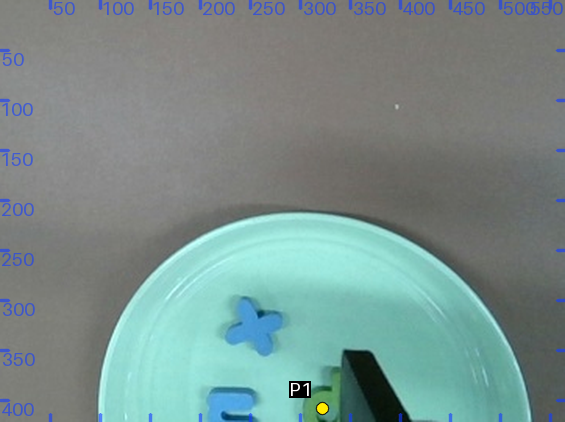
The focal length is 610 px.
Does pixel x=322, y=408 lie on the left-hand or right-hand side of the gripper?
It's right for pixel x=322, y=408.
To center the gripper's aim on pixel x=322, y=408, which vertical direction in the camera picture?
Down.
